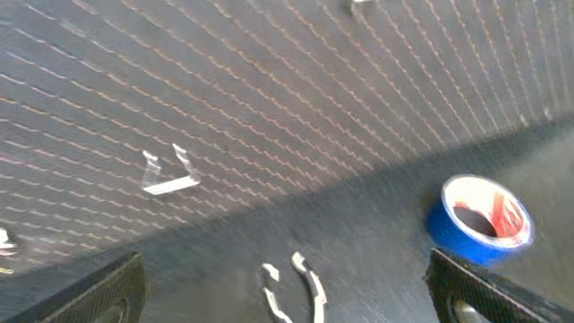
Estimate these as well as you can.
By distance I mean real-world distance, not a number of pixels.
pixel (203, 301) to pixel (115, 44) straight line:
10.1 inches
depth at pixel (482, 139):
18.8 inches
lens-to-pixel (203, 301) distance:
12.1 inches
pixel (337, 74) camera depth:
11.5 inches
